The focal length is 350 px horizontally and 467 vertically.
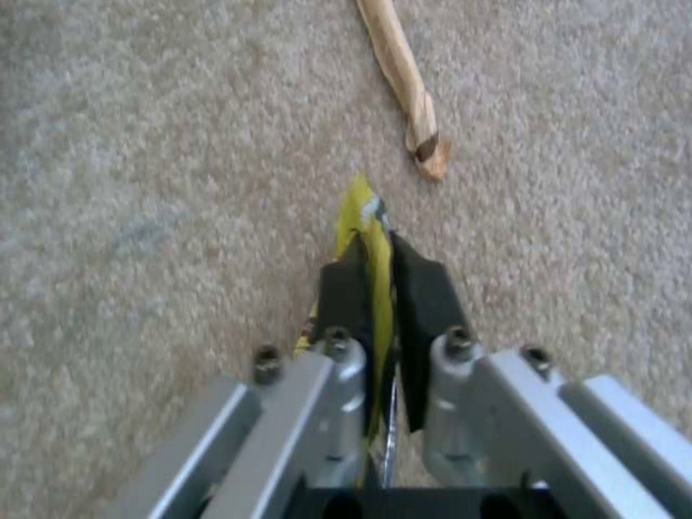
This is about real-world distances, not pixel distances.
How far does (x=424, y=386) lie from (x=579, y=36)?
199 millimetres

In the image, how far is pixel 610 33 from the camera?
0.666ft

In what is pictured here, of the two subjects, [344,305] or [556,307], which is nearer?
[344,305]

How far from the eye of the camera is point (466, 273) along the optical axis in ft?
0.49

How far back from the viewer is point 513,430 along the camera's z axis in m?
0.07

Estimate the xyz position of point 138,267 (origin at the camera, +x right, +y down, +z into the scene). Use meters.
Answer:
(-0.085, 0.004, 0.141)

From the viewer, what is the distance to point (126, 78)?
0.559ft

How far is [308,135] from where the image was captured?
16.8 centimetres

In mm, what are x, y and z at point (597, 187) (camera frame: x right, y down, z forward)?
(122, -25, 169)

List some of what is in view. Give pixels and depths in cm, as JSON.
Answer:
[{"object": "yellow wrapper", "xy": [371, 238], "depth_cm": 12.8}]

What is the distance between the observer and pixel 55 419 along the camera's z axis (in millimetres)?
122

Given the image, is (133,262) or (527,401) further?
(133,262)

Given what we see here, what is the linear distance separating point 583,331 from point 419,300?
91mm

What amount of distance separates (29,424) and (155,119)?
10.5 cm

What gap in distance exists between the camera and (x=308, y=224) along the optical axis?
153 millimetres

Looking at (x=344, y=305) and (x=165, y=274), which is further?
(x=165, y=274)

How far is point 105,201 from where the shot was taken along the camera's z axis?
149mm

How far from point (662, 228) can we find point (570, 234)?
0.05 m
